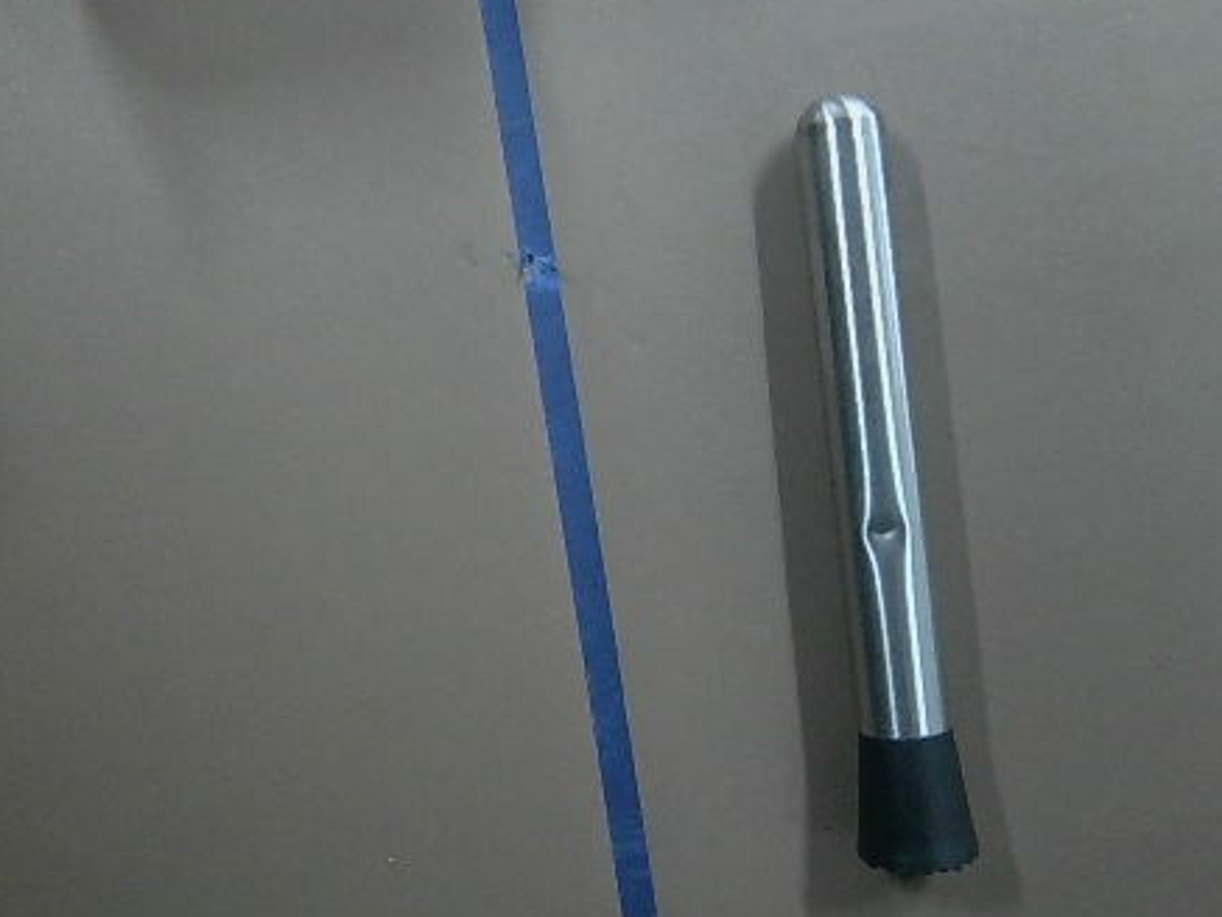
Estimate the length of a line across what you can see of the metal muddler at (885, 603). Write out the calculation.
Real span: about 20.6 cm
Edge pixels: (817, 104), (922, 874)
Apparent span = sqrt((922 - 817)^2 + (874 - 104)^2) = 777 px
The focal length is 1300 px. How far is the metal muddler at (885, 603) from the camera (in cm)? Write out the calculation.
Distance from the camera = focal length * real span / apparent span = 1300 * 20.6 / 777 = 34.5 cm
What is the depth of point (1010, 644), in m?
0.367
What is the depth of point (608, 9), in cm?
36.4
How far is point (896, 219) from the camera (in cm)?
35.9
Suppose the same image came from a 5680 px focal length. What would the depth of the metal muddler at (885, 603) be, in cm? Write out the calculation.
Distance from the camera = focal length * real span / apparent span = 5680 * 20.6 / 777 = 150.6 cm
